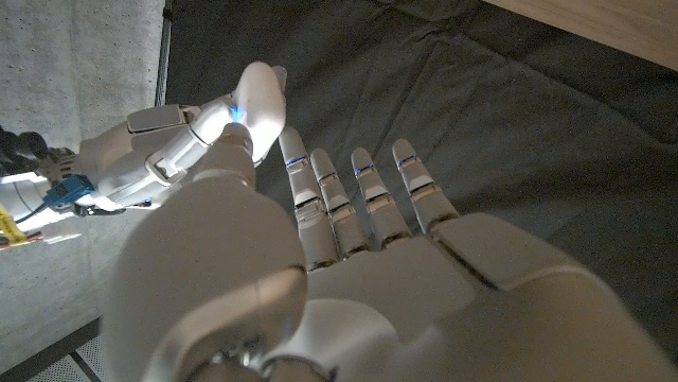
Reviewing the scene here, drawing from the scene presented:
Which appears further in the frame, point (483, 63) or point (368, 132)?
point (368, 132)

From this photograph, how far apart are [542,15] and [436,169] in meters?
0.278

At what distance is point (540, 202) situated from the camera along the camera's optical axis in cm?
47.7

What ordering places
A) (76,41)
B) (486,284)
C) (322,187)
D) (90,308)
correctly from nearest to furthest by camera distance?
(486,284) < (322,187) < (76,41) < (90,308)

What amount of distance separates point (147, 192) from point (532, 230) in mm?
646

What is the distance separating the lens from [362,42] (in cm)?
51.4

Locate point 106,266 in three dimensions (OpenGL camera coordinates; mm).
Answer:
(-997, -281, -1034)

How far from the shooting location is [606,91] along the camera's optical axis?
1.275ft

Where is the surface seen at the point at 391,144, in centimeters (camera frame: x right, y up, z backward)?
(13.7, 11.3, -55.8)

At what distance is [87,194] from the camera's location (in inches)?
7.08

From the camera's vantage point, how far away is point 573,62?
392mm

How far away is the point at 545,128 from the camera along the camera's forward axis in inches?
17.21

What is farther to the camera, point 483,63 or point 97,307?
point 97,307

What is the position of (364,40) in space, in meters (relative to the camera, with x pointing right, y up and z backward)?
(0.067, 0.310, -0.510)

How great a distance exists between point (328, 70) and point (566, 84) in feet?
1.480

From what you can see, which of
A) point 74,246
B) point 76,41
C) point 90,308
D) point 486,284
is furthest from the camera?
point 90,308

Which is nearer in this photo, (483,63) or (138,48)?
(483,63)

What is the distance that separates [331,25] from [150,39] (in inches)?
25.83

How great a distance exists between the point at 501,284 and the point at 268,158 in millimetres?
715

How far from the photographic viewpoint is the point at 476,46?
1.435 feet

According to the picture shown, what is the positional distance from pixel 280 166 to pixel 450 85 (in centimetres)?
47.6

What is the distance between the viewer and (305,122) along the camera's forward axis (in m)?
0.630

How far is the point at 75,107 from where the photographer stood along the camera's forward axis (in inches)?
27.67
